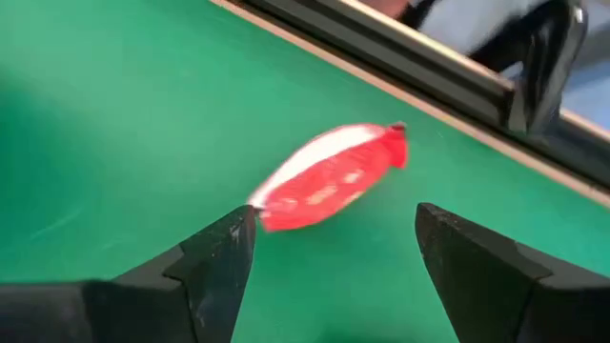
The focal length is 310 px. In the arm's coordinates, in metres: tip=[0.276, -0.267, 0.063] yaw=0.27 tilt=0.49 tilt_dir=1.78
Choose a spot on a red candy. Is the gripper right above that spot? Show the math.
Red candy: pixel (339, 163)
Going straight down, the gripper lands at: (321, 217)
Offset right in the image: about 0.009 m
Offset up in the image: about 0.028 m
Image right, in the arm's axes = (cos(yaw), sin(yaw)) = (cos(0.27), sin(0.27)) = (0.964, 0.267)
Image up, in the arm's axes = (-sin(yaw), cos(yaw)) = (-0.267, 0.964)
Move = offset right * image right + offset up * image up = 0.009 * (0.964, 0.267) + 0.028 * (-0.267, 0.964) = (0.001, 0.029) m
Goal = tip + move = (0.276, -0.267) + (0.001, 0.029) = (0.277, -0.238) m
Distance to move = sqrt(0.001^2 + 0.029^2) = 0.029 m
Lined up (within 0.02 m)? 0.029 >= 0.02, so no
